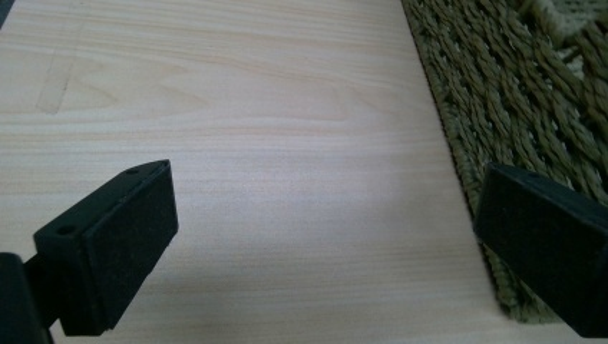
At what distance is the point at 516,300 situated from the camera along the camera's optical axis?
146 mm

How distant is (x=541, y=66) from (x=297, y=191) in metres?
0.13

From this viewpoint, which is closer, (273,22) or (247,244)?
(247,244)

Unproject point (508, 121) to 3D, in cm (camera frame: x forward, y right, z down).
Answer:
(15.4, 10.2, -2.6)

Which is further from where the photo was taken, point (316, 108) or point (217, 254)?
point (316, 108)

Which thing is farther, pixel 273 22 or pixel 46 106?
pixel 273 22

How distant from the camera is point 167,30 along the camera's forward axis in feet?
0.60

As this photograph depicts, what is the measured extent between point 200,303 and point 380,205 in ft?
0.32

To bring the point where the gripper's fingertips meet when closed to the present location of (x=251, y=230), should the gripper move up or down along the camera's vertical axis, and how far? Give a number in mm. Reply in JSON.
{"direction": "down", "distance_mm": 25}

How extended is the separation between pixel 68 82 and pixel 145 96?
0.123ft

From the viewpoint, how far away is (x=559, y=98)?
132 mm

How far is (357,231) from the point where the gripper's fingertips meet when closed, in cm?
5.2

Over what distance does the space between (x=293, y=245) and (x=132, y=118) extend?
0.332ft

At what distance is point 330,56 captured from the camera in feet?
0.66

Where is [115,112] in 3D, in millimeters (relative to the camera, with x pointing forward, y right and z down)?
(154, -94, -30)

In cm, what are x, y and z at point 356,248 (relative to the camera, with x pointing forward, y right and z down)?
(14.9, 2.5, 3.7)

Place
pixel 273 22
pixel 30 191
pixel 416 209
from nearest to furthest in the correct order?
1. pixel 30 191
2. pixel 416 209
3. pixel 273 22

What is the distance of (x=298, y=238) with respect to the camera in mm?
146

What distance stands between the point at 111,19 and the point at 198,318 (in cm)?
17.2

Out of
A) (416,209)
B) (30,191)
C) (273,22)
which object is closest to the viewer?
(30,191)

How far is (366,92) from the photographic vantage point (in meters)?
0.19

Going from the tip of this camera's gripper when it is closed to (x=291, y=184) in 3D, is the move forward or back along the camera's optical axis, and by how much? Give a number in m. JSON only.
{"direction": "forward", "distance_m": 0.045}

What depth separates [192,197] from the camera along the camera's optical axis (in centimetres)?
14.4

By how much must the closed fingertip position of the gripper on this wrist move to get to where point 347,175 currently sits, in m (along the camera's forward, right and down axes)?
(0.054, 0.013, 0.000)

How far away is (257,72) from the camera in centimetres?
18.3

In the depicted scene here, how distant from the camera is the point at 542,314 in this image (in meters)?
0.14

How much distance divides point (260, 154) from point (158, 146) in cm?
4.9
